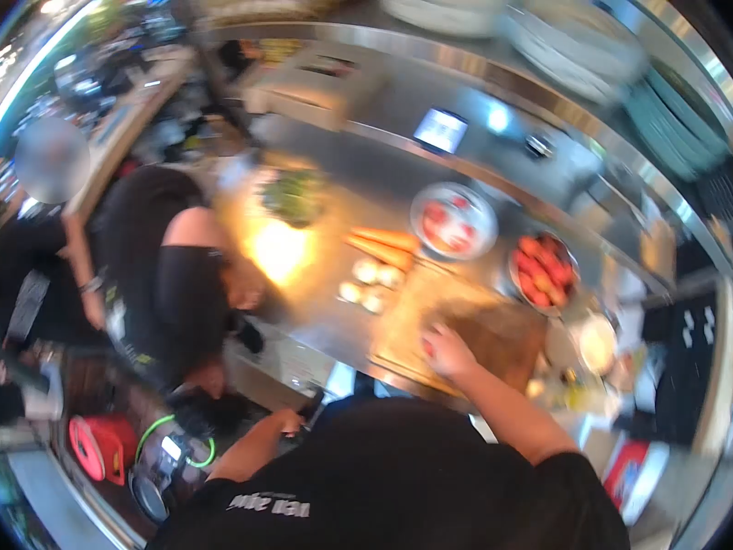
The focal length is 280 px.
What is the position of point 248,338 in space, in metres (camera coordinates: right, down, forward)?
(-0.640, 0.344, 1.416)

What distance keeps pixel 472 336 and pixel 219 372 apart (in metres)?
0.69

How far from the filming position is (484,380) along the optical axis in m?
0.51

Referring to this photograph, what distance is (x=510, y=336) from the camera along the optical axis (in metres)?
0.68

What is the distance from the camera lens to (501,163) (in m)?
0.68

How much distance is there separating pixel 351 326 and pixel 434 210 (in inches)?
15.82

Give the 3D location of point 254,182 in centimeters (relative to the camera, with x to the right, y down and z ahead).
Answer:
(-33.8, -28.1, 77.9)

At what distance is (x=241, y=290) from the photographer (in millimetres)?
729

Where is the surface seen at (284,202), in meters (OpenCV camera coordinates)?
(-0.228, -0.203, 0.750)

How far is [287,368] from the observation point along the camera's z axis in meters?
1.42

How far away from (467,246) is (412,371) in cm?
36.9

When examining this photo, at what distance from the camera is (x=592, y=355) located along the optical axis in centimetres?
54.7

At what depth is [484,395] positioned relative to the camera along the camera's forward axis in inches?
19.06

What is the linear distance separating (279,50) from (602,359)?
1271 millimetres

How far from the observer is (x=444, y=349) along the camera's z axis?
0.60 meters

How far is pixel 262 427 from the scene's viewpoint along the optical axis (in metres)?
0.59
